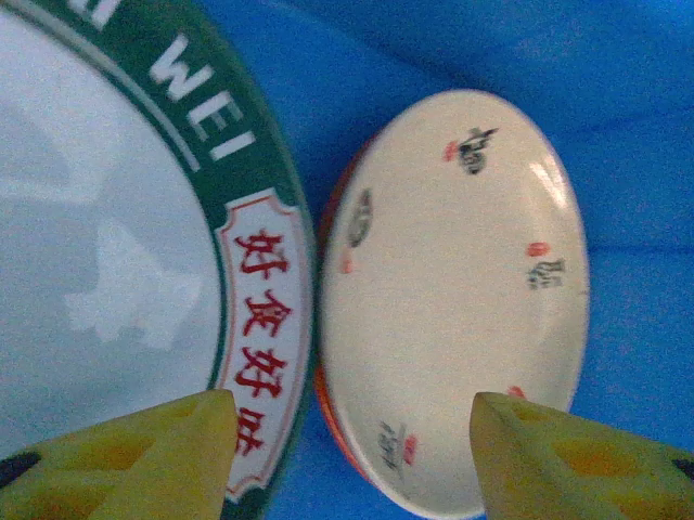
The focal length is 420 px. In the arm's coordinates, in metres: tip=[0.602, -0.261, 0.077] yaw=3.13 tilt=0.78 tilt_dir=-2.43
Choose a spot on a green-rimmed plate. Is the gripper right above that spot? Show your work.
Green-rimmed plate: at (110, 249)
Where the gripper would land: (304, 391)
Gap right in the image ≈ -0.043 m
Gap up in the image ≈ 0.036 m
Image right, in the arm's axes = (cos(yaw), sin(yaw)) = (cos(3.13), sin(3.13)) = (-1.000, 0.012)
Image up, in the arm's axes = (-sin(yaw), cos(yaw)) = (-0.012, -1.000)
Move = gap right × image right + gap up × image up = -0.043 × (-1.000, 0.012) + 0.036 × (-0.012, -1.000) = (0.043, -0.037) m
Target = tip + move = (0.602, -0.261) + (0.043, -0.037) = (0.645, -0.298) m
Length of the move = √(0.043² + (-0.037)²) = 0.057 m
Lined up (within 0.02 m)? 0.057 ≥ 0.02, so no
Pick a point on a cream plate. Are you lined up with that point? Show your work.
Cream plate: at (455, 304)
Where the gripper would land: (304, 391)
Gap right in the image ≈ 0.075 m
Gap up in the image ≈ 0.018 m
Image right, in the arm's axes = (cos(yaw), sin(yaw)) = (cos(3.13), sin(3.13)) = (-1.000, 0.012)
Image up, in the arm's axes = (-sin(yaw), cos(yaw)) = (-0.012, -1.000)
Move = gap right × image right + gap up × image up = 0.075 × (-1.000, 0.012) + 0.018 × (-0.012, -1.000) = (-0.075, -0.017) m
Target = tip + move = (0.602, -0.261) + (-0.075, -0.017) = (0.527, -0.278) m
Length of the move = √((-0.075)² + (-0.017)²) = 0.077 m
Lined up (within 0.02 m)? 0.077 ≥ 0.02, so no
